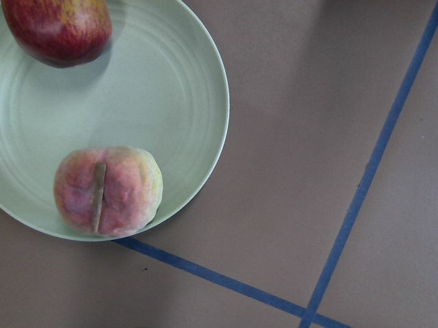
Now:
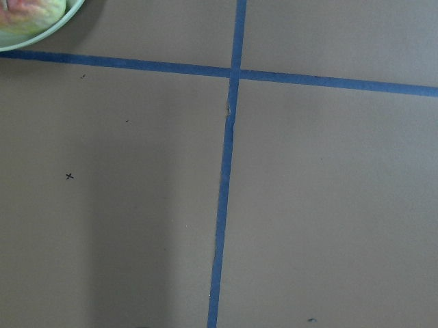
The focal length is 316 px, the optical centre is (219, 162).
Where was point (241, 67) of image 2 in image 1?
[318, 311]
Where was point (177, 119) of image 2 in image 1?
out of view
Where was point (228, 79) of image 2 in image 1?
[299, 319]
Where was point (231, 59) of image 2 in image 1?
[310, 299]
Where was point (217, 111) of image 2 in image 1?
out of view
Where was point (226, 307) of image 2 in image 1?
out of view
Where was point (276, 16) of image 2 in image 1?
[371, 269]
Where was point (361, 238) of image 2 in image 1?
out of view
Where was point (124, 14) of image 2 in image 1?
[211, 216]
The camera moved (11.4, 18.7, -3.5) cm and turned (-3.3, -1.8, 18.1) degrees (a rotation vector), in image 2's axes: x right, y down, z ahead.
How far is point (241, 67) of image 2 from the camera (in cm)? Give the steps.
In image 1: (318, 311)
Lens distortion: small
With the camera's turn undone = (318, 311) rotated by (3.3, 1.8, -18.1) degrees = (365, 252)
Parallax in y = 252 − 67 = 185 px
Pixels from centre = 252 − 162 = 90 px
Depth = (focal length × move down − pixels from centre × move ahead) / parallax = (316 × 18.7 − 90 × (-3.5)) / 185 = (5909.2 − (-315)) / 185 = 6224.2 / 185 = 33.6 cm
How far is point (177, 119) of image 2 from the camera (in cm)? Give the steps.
In image 1: out of view, so can't triangulate
Estimated depth ≈ 33.7 cm
